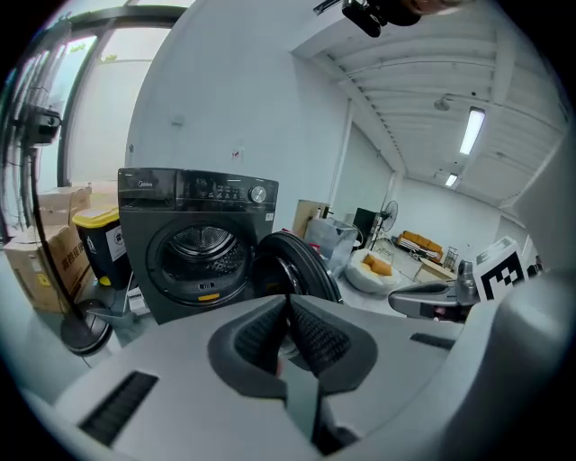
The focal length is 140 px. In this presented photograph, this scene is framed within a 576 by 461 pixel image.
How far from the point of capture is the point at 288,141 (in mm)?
1357

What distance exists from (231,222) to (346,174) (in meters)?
2.393

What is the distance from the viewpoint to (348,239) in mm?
1705

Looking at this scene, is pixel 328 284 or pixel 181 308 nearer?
pixel 328 284

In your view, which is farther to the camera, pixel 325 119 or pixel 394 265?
pixel 394 265

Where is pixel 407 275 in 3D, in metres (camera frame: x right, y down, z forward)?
(2.836, 1.146, 2.514)

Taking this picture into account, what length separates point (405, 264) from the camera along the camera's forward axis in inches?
121.39

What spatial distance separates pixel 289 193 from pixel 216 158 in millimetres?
881

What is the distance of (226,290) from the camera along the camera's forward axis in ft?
2.106

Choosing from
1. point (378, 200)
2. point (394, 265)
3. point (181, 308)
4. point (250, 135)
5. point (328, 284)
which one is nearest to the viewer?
point (328, 284)

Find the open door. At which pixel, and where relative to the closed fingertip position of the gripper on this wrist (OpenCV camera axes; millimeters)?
(301, 266), offset (28, 42, 219)

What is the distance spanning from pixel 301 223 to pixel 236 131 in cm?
132.8

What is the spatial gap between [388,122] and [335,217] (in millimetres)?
2386

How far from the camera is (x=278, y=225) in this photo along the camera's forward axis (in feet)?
5.519

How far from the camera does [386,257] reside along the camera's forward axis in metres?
2.491

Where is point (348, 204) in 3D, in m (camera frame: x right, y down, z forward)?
(1.289, -0.479, 2.700)

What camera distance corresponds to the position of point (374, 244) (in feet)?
12.362

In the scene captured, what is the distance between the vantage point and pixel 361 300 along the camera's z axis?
1.569 meters
